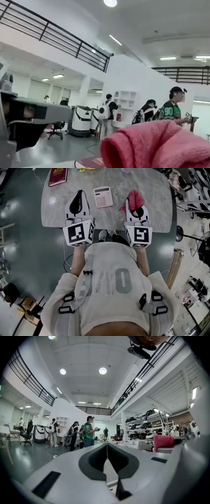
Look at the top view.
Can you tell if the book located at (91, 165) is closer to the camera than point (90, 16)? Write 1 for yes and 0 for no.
1
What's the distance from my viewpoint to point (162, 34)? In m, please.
5.766 meters
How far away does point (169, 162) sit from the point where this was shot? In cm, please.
5.3 centimeters
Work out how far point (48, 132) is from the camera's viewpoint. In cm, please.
369.1 centimeters
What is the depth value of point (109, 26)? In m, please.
5.880 meters
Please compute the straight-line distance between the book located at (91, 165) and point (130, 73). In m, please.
4.228 meters
